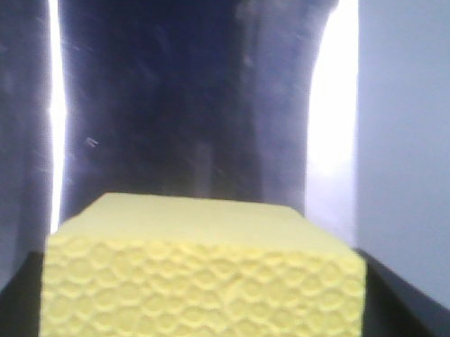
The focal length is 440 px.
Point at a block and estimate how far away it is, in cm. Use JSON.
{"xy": [171, 294], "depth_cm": 8.0}
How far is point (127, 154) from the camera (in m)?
0.188
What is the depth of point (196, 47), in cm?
19.4
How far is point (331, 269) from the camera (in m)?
0.081
